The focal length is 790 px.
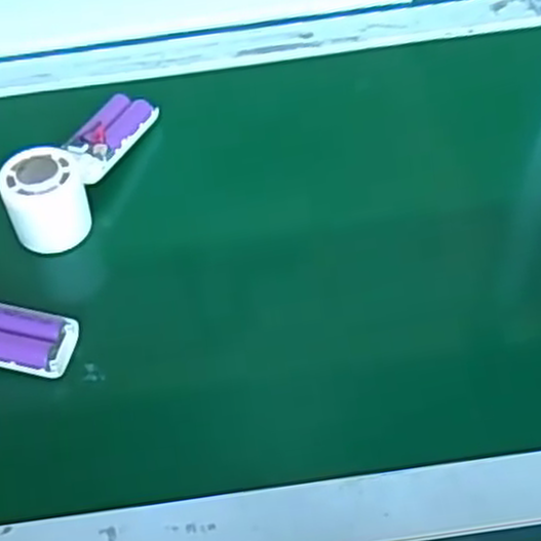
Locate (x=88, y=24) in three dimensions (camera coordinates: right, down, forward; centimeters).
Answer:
(-21.3, -28.7, 92.9)

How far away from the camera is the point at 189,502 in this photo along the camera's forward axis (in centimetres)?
43.3

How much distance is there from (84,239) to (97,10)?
0.45 metres

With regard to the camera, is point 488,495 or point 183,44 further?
point 183,44

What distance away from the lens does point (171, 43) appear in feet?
2.36

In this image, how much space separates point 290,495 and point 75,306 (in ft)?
0.85

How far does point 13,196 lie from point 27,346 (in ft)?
0.36

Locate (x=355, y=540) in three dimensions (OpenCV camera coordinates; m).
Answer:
(0.045, 0.144, 0.419)

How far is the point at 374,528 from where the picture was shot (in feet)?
1.39

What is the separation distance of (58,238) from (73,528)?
217 mm

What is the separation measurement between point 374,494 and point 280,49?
0.43 meters

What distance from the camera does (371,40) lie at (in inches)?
28.37

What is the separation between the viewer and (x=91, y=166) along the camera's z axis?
578mm

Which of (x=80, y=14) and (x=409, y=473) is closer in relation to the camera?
(x=409, y=473)

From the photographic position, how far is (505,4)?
2.426 feet

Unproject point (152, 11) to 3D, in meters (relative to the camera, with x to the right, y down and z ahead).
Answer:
(-0.139, -0.303, 0.938)

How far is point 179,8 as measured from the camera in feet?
3.08

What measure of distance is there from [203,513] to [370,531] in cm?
9.0

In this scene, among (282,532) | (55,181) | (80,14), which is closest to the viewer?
(282,532)

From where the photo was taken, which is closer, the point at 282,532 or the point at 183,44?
the point at 282,532

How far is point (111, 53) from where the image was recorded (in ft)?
2.33

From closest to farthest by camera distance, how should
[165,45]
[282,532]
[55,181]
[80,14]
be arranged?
[282,532] < [55,181] < [165,45] < [80,14]

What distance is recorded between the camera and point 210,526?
42.5cm
